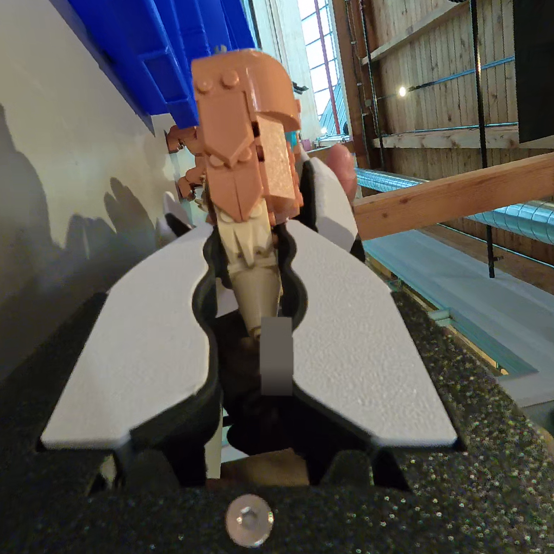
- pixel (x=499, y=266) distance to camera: 3.993 metres
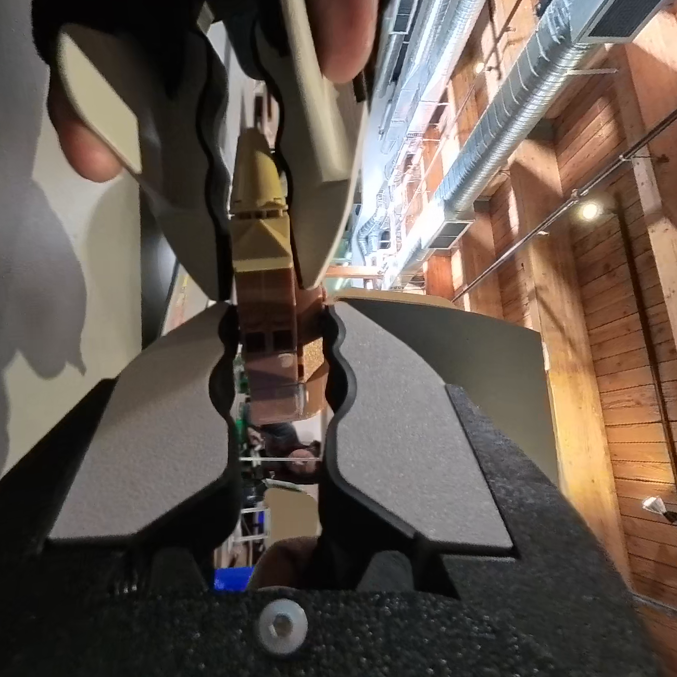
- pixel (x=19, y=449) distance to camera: 0.130 metres
